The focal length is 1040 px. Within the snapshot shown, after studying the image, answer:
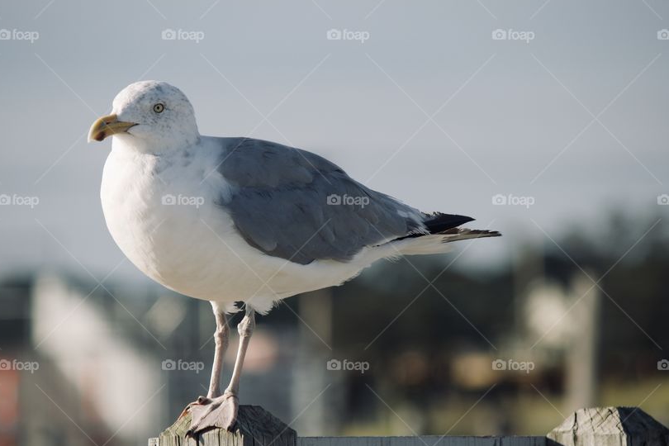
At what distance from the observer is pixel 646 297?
3923cm

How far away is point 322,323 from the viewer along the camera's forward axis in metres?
39.4

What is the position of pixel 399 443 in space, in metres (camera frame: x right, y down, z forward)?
(0.24, 0.80, 3.77)

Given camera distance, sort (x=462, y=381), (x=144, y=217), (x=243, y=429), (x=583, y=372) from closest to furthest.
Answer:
(x=243, y=429) → (x=144, y=217) → (x=583, y=372) → (x=462, y=381)

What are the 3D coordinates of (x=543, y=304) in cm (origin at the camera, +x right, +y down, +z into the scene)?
(760, 297, 3781)

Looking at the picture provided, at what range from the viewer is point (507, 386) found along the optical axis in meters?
31.5

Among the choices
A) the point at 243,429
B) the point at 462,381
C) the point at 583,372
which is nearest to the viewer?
the point at 243,429

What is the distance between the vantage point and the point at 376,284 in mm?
46331

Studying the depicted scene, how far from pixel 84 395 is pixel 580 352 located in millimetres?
14594

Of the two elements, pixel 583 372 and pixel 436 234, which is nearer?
pixel 436 234

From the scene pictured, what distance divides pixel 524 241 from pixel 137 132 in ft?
112

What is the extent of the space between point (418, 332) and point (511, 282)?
587 cm

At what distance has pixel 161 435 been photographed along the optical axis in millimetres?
3529

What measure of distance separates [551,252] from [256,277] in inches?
1410

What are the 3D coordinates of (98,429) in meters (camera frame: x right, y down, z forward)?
(-6.55, 5.75, 28.79)

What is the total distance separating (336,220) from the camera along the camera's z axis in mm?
5668

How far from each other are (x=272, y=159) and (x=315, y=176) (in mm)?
377

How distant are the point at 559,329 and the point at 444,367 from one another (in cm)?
749

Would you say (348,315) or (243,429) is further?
(348,315)

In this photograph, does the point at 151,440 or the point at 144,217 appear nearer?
the point at 151,440

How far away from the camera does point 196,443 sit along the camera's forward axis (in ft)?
11.1

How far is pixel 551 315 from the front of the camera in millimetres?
35846

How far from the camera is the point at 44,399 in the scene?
1333 inches
